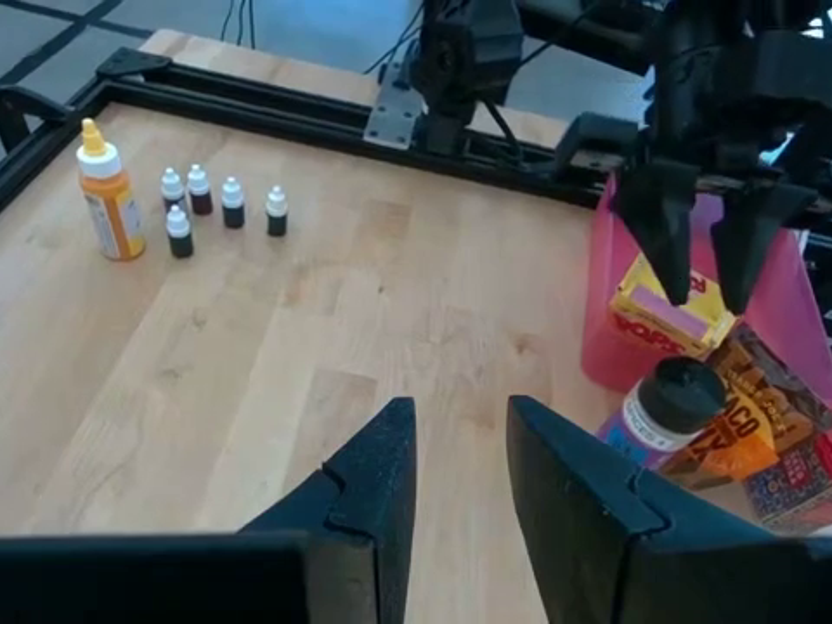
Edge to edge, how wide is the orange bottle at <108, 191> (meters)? 0.035 m.
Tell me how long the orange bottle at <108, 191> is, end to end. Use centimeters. 11.3 cm.
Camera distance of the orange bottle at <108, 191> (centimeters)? 41.3 cm.
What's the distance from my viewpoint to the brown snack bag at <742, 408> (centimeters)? 36.2 cm.
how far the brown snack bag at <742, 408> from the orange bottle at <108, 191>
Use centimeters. 46.8 cm.
